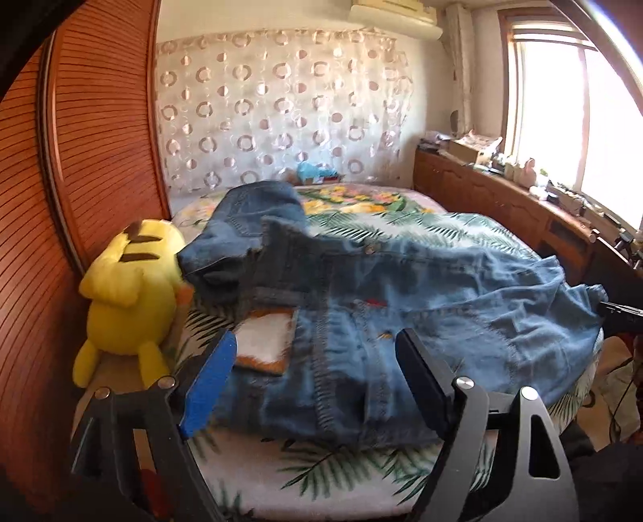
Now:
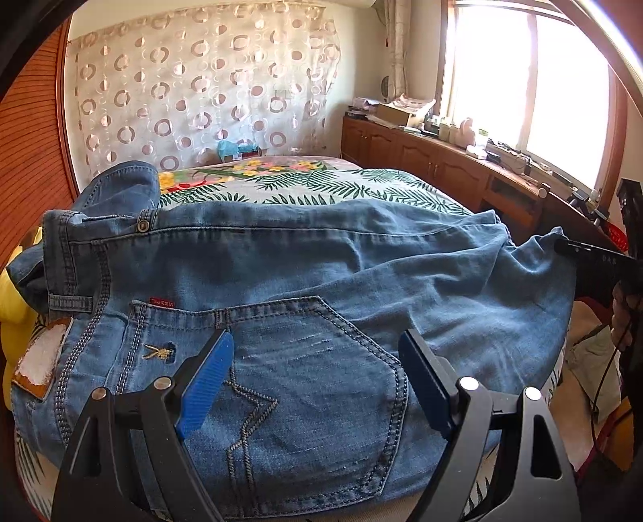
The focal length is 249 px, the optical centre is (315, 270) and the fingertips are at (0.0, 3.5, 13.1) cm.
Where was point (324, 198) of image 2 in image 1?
[439, 239]
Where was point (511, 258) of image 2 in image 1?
[565, 293]
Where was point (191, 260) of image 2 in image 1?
[391, 276]
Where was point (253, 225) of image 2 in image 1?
[431, 259]
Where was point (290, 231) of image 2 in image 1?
[447, 265]
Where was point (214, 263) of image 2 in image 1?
[403, 280]
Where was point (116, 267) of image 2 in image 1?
[340, 274]
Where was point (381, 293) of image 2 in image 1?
[496, 308]
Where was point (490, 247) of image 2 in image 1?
[552, 284]
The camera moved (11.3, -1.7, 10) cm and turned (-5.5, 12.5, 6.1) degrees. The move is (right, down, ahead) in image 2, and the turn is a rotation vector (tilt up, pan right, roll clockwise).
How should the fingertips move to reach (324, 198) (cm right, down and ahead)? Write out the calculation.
In image 1: (439, 239)
Lens distortion: too large to triangulate
Depth by eye ≈ 34.6 cm
Right of the camera ≈ 1.3 cm
Down from the camera ≈ -10.3 cm
Offset = (right, down, depth) - fingertips = (1.3, -10.3, 34.6) - (0.0, 3.5, 13.1) = (1.3, -13.8, 21.5) cm
Is that point where the fingertips would close? no
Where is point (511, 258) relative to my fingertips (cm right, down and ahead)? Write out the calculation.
In image 1: (565, 293)
Lens distortion: too large to triangulate
Depth by eye ≈ 21.4 cm
Right of the camera ≈ 22.0 cm
Down from the camera ≈ -1.4 cm
Offset = (right, down, depth) - fingertips = (22.0, -1.4, 21.4) - (0.0, 3.5, 13.1) = (22.0, -4.9, 8.3) cm
Is that point where the fingertips would close? no
